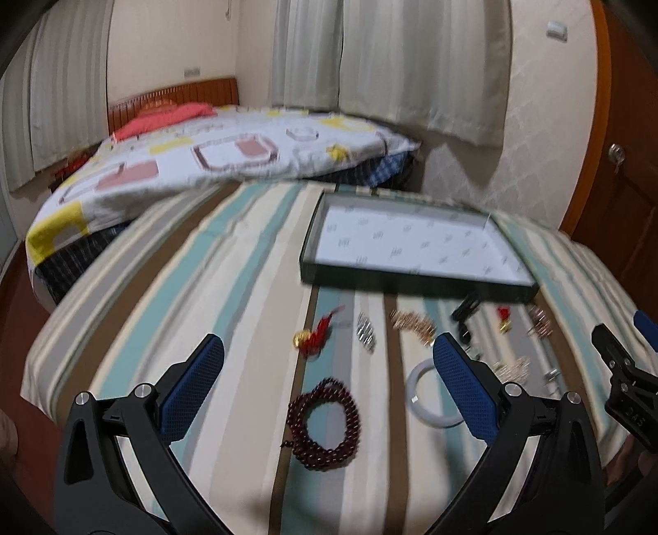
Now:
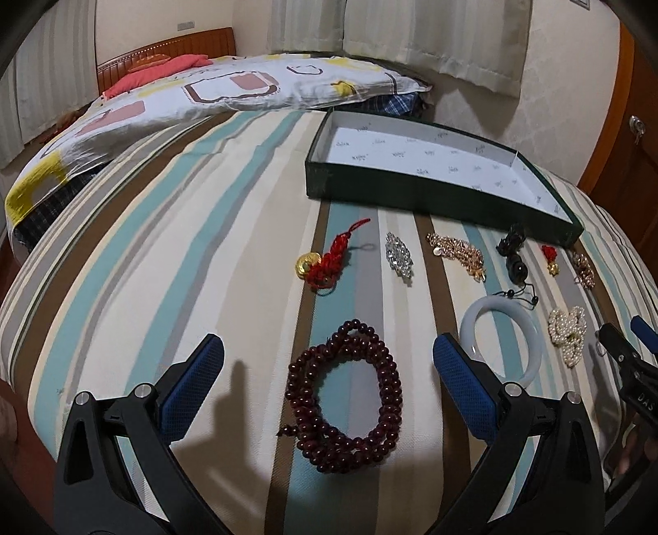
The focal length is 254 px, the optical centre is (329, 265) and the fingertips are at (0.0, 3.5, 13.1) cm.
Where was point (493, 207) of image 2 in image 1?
[452, 283]
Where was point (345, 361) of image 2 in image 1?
[324, 402]
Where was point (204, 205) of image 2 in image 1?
[224, 286]
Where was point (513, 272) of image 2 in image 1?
[459, 336]
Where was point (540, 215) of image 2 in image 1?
[495, 284]
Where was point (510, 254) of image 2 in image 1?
[460, 321]
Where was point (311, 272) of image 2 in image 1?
[303, 344]
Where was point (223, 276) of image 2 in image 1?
[243, 346]
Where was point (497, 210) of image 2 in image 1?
[456, 284]
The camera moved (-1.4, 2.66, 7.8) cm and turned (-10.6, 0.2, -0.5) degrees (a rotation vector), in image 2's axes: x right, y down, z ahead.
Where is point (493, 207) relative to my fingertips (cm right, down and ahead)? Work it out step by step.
In image 1: (452, 283)
Lens distortion: too large to triangulate
Depth ≈ 19.6 cm
Right of the camera ≈ 15.3 cm
Down from the camera ≈ -5.4 cm
Offset = (right, down, depth) - fingertips = (15.3, -5.4, 19.6) - (0.0, 3.5, 13.1) = (15.3, -8.9, 6.5) cm
Between the fingers? no
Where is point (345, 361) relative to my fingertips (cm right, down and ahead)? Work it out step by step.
In image 1: (324, 402)
Lens distortion: too large to triangulate
Depth ≈ 12.6 cm
Right of the camera ≈ 0.9 cm
Down from the camera ≈ 5.0 cm
Offset = (right, down, depth) - fingertips = (0.9, 5.0, 12.6) - (0.0, 3.5, 13.1) = (0.9, 1.5, -0.5) cm
Between the fingers? maybe
